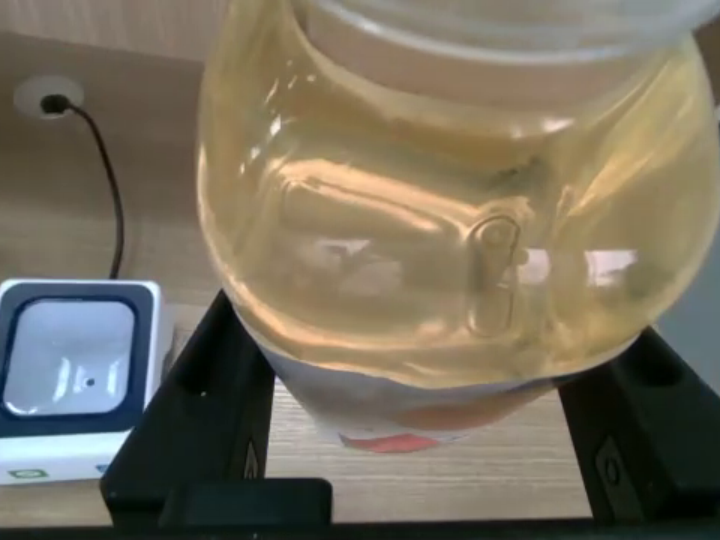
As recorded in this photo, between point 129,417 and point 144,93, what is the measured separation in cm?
32.3

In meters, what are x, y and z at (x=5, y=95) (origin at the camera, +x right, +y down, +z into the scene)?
(-0.315, -0.156, 0.432)

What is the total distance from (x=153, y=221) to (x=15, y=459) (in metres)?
0.206

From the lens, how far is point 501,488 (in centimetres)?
38.6

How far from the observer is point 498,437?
405 mm

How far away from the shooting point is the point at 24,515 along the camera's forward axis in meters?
0.301

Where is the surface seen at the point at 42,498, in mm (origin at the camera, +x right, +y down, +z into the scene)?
(-200, 145, 308)

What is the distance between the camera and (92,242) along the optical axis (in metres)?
0.393

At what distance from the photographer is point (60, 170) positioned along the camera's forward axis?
41.5 centimetres

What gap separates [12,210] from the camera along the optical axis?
0.389m

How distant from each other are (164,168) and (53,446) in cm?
25.3

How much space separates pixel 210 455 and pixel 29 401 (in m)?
0.272

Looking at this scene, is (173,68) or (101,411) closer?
(101,411)

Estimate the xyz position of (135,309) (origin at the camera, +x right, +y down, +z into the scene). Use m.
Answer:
(-0.145, 0.026, 0.315)

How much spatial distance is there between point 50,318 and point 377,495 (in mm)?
252

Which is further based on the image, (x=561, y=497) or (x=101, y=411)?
(x=561, y=497)

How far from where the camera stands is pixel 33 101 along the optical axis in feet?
1.435

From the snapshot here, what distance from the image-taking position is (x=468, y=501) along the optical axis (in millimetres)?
375

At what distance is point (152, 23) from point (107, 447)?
0.362 m

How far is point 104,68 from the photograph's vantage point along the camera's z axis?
1.544ft
